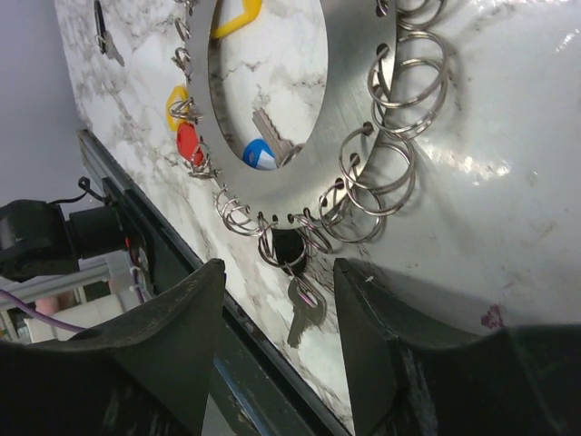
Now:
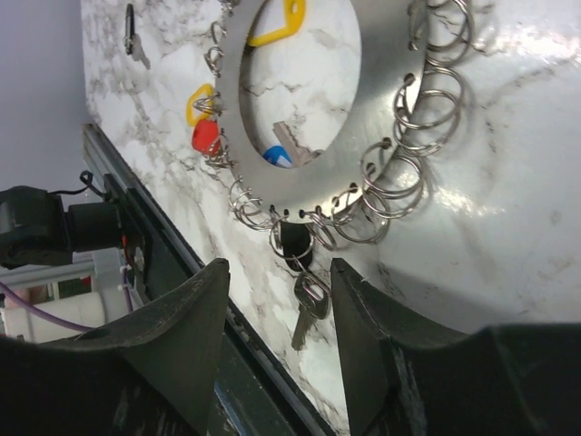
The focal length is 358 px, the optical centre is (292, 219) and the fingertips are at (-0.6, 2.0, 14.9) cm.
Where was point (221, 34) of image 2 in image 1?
[185, 34]
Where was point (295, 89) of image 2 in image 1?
[266, 74]
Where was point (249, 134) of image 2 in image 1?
[226, 133]
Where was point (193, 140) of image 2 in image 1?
[178, 145]
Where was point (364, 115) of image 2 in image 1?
[339, 100]
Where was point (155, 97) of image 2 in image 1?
[133, 94]
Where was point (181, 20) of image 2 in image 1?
[143, 10]
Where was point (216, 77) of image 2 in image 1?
[187, 79]
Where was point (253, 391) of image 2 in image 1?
[261, 381]
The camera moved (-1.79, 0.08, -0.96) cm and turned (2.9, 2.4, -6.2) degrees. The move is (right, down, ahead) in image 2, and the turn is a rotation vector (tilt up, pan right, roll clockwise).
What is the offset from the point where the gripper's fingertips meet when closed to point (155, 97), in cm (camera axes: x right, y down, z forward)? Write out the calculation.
Match in image 1: (133, 94)
Lens distortion: small
Without the rotation = (133, 94) rotated by (-2.9, -2.4, 6.2) degrees = (131, 95)
Shift in x = 131 - 155 = -24 px
Pixels from centre = 131 - 292 = -161 px
Depth = (focal length · move right - pixels from centre · move ahead) / shift = (358 · (-1.79) - (-161) · (-0.96)) / (-24) = (-640.82 - 154.56) / (-24) = -795.38 / (-24) = 33.1 cm
Right of the camera ≈ -12.9 cm
Down from the camera ≈ -11.4 cm
Offset = (right, down, depth) - fingertips = (-12.9, -11.4, 33.1) - (-0.6, 2.0, 14.9) = (-12.3, -13.4, 18.2) cm
Between the fingers? no
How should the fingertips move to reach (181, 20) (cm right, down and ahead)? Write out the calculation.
Match in image 1: (143, 10)
Lens distortion: small
Without the rotation = (143, 10) rotated by (-2.9, -2.4, 6.2) degrees = (152, 15)
Shift in x = 152 - 181 = -29 px
Pixels from centre = 152 - 292 = -140 px
Depth = (focal length · move right - pixels from centre · move ahead) / shift = (358 · (-1.79) - (-140) · (-0.96)) / (-29) = (-640.82 - 134.4) / (-29) = -775.22 / (-29) = 26.7 cm
Right of the camera ≈ -8.5 cm
Down from the camera ≈ -15.1 cm
Offset = (right, down, depth) - fingertips = (-8.5, -15.1, 26.7) - (-0.6, 2.0, 14.9) = (-7.9, -17.1, 11.8) cm
Between the fingers? no
